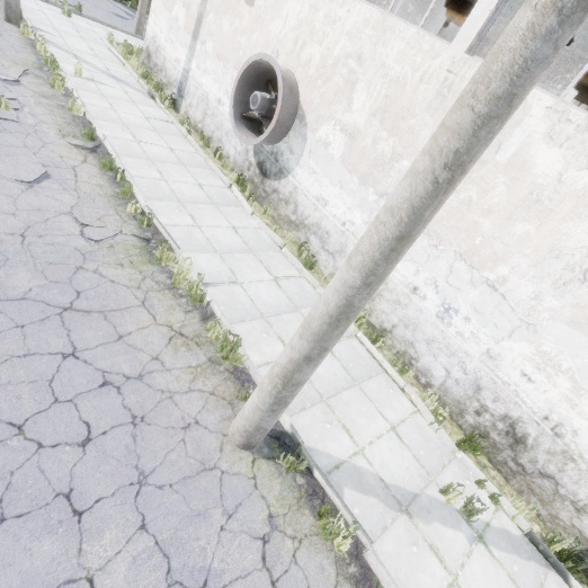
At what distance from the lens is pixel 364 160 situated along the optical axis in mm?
8331

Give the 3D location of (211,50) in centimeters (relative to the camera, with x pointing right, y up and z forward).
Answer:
(-272, 800, 1194)

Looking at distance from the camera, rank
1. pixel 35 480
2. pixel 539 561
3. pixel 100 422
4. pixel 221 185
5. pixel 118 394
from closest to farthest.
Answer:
pixel 35 480 < pixel 100 422 < pixel 118 394 < pixel 539 561 < pixel 221 185

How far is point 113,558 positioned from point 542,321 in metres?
6.94

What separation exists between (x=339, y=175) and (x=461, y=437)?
6411 millimetres

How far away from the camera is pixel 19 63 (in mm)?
10698

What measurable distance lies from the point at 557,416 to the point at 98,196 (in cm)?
963

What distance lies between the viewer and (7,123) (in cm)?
813

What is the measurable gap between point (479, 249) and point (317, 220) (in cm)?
409

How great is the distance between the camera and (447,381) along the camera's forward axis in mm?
7463

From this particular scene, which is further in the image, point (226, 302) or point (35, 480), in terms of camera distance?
point (226, 302)

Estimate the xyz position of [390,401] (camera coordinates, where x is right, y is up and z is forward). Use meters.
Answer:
(1.89, -2.11, 7.04)

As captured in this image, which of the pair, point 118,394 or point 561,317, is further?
point 561,317

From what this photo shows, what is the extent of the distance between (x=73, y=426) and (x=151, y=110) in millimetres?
11812

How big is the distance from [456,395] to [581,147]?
4809 mm

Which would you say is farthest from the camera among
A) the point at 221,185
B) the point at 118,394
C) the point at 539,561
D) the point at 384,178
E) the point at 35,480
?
the point at 221,185

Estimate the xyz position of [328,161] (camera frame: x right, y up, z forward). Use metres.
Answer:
(0.86, 3.30, 9.05)

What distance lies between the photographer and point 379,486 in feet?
18.0

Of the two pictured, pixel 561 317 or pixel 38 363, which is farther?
pixel 561 317

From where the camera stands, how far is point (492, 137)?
2.58m

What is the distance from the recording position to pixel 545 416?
630 centimetres

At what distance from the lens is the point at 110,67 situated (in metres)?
14.2

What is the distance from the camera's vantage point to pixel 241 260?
832 cm
